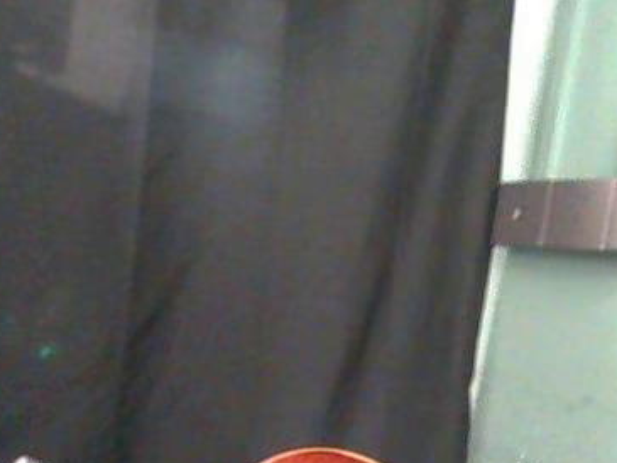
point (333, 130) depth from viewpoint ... 36 inches
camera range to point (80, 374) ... 31 inches
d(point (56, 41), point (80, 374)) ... 15 inches
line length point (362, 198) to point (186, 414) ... 15 inches
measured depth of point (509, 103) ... 39 inches
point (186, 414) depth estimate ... 33 inches
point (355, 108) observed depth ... 36 inches
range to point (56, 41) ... 29 inches
